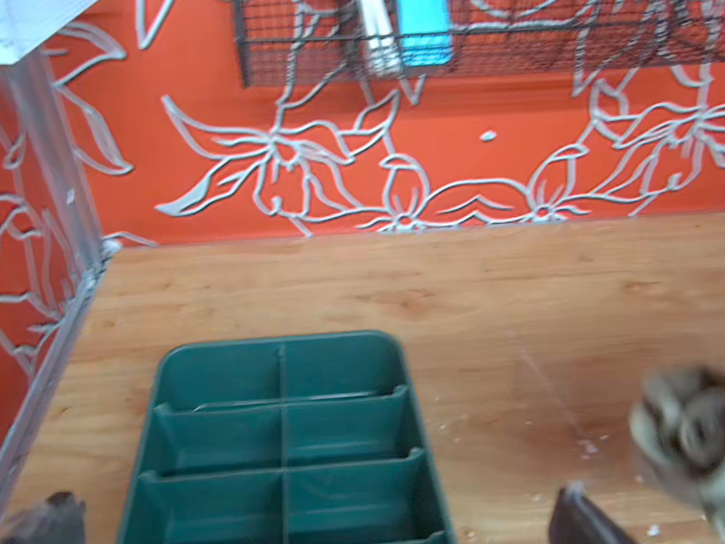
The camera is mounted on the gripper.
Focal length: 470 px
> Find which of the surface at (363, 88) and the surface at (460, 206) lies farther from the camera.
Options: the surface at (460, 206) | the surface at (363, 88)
the surface at (460, 206)
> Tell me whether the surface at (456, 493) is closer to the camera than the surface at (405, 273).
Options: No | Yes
Yes
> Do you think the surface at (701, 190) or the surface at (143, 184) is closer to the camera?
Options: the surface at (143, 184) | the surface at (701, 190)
the surface at (143, 184)
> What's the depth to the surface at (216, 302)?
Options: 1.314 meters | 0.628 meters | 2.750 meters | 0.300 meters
0.628 meters
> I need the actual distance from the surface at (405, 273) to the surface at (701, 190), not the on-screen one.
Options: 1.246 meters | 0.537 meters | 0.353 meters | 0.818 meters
0.537 meters
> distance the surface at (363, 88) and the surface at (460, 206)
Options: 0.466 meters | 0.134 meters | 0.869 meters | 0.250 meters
0.250 meters
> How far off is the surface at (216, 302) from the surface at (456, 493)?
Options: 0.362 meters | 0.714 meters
0.362 meters
